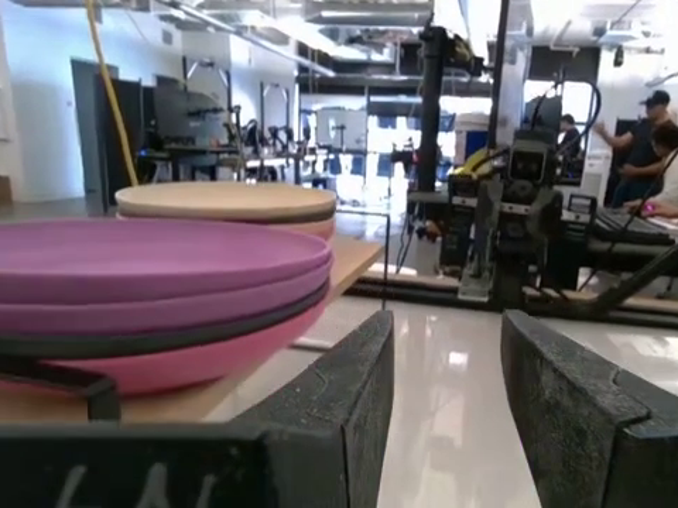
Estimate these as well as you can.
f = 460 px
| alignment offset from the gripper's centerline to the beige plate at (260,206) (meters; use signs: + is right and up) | [-0.130, -0.031] |
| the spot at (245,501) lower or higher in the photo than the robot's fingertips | lower |
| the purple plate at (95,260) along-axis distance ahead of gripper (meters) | 0.168 |
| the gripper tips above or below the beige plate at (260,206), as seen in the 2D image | below |
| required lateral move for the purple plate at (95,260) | left |
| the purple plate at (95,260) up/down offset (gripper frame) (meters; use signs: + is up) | -0.042 |
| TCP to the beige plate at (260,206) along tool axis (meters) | 0.264 |
